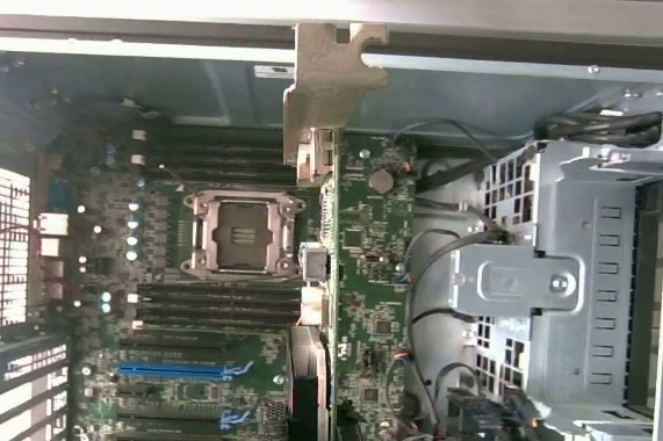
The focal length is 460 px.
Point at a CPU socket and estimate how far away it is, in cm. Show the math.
Location: (243, 228)
Opposite edges: (193, 235), (293, 236)
Apparent size = √((293 - 193)² + (236 - 235)²) = 100 px
True size ≈ 8.4 cm
Distance from the camera = focal length · true size / apparent size = 460 · 8.4 / 100 = 38.6 cm
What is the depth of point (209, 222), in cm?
38.3
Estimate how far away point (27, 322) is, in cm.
35.1
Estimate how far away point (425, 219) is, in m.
0.400
